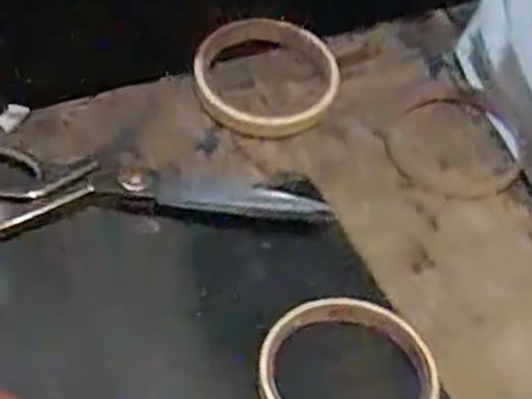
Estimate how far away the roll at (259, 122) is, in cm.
50.0
